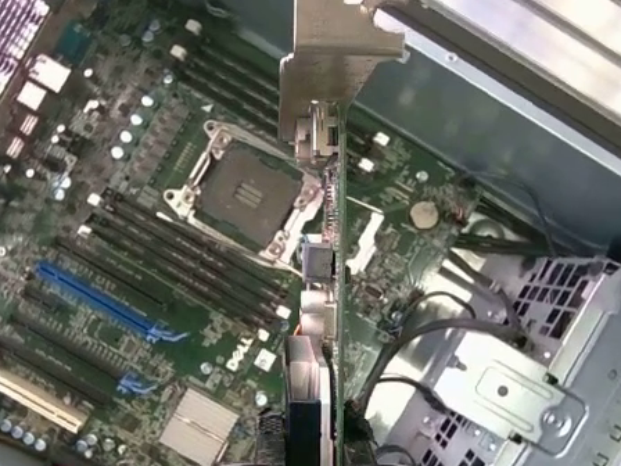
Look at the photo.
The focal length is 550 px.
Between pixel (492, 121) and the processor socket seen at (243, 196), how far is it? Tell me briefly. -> Roughly 17.5 centimeters.
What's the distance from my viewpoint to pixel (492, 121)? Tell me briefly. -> 28.0 centimeters from the camera.
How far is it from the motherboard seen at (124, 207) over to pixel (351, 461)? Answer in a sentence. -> I'd say 29.9 centimeters.
